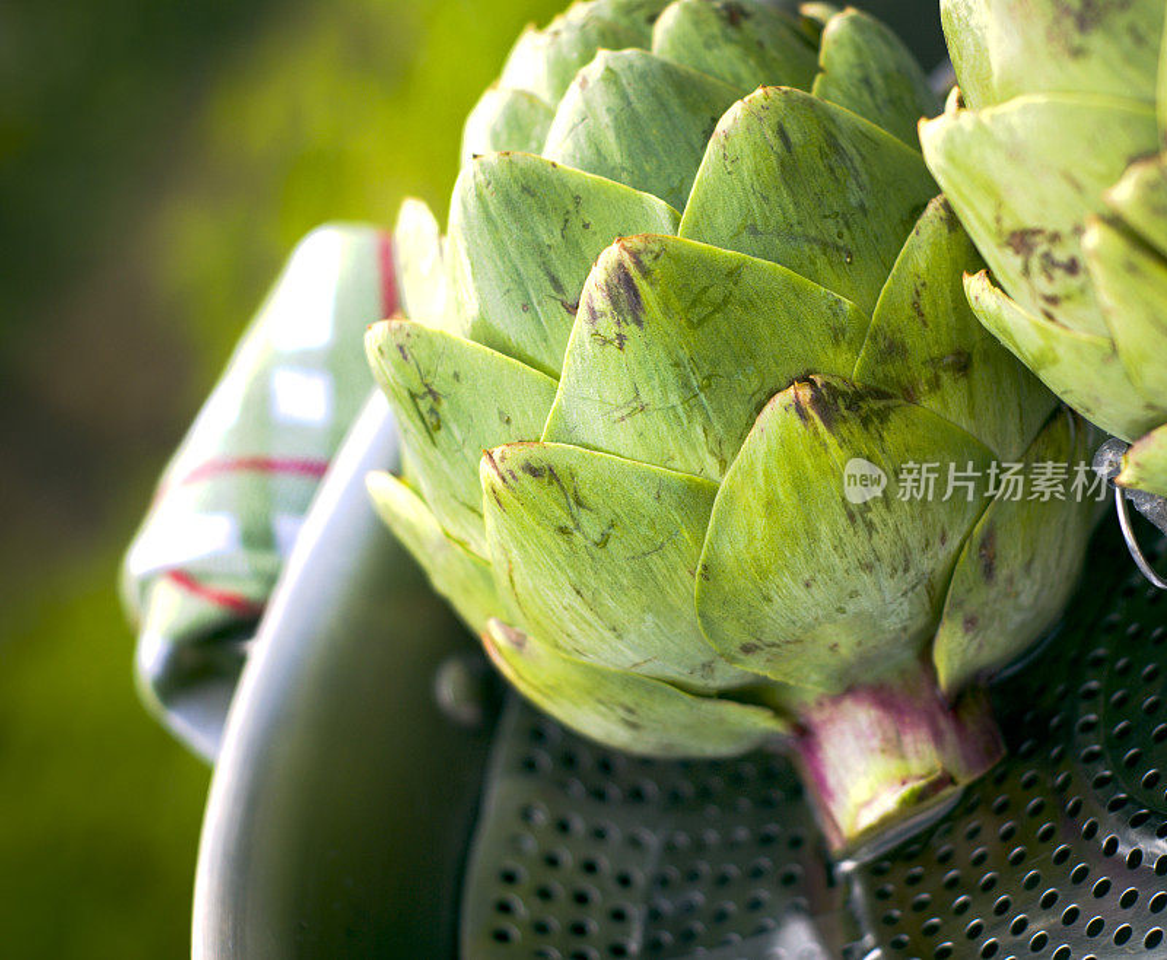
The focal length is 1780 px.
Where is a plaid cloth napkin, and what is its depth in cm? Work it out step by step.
Pixel: (250, 474)
Opposite edges: (158, 711), (355, 229)
Size in the image = √((355 − 158)² + (711 − 229)²) = 521 px
Real size ≈ 10.3 cm
Distance = focal length × real size / size in the image = 1780 × 10.3 / 521 = 35.2 cm
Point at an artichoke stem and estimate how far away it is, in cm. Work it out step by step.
Pixel: (890, 752)
Opposite edges: (807, 785), (991, 712)
Size in the image = √((991 − 807)² + (785 − 712)²) = 198 px
Real size ≈ 2.9 cm
Distance = focal length × real size / size in the image = 1780 × 2.9 / 198 = 26.1 cm
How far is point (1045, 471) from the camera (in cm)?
24.5
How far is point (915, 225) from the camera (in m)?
0.240
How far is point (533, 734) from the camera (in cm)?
32.0
